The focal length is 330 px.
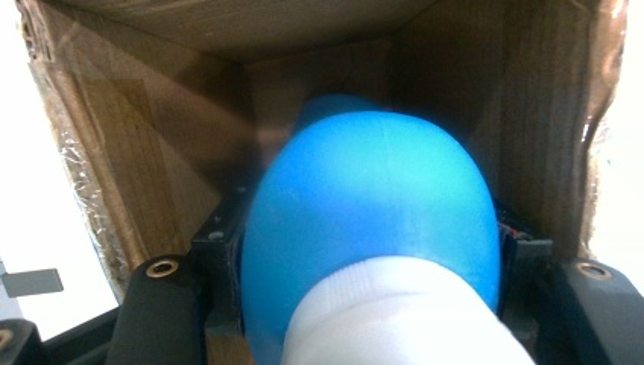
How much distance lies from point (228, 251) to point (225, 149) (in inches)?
3.37

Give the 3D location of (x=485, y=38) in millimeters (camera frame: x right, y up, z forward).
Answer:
(46, 41, 93)

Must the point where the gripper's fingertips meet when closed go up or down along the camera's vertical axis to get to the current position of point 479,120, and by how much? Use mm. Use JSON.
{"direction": "up", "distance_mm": 27}

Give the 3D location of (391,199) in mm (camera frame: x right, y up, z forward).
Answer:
(13, -3, 64)

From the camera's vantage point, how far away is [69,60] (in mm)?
60

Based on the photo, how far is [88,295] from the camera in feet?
0.892

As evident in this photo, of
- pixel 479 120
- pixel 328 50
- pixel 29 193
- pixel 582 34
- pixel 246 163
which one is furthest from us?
pixel 29 193

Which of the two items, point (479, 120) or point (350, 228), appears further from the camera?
point (479, 120)

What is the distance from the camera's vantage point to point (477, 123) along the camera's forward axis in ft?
0.347

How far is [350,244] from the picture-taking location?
6.4 centimetres

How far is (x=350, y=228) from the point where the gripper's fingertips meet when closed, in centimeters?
5.0

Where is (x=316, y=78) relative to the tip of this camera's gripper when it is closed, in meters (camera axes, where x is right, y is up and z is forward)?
(-0.013, 0.075, 0.098)

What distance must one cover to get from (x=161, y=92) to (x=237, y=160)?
0.073m

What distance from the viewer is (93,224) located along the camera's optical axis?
0.213ft

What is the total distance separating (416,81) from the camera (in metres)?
0.159

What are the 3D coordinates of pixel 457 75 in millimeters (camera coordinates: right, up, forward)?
(47, 37, 114)

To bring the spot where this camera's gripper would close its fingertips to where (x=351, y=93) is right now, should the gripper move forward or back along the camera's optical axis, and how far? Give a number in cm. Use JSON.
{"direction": "forward", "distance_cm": 10.1}

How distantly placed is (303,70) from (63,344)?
184 mm

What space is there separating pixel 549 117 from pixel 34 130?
1.007 ft

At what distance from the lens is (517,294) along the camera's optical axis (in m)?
0.072

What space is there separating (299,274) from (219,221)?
0.082 ft

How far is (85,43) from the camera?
0.064m

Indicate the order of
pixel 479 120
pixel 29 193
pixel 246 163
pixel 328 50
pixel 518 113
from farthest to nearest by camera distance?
pixel 29 193, pixel 328 50, pixel 246 163, pixel 479 120, pixel 518 113

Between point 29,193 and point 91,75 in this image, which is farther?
point 29,193

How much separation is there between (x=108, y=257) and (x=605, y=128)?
101mm

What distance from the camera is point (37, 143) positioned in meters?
0.239
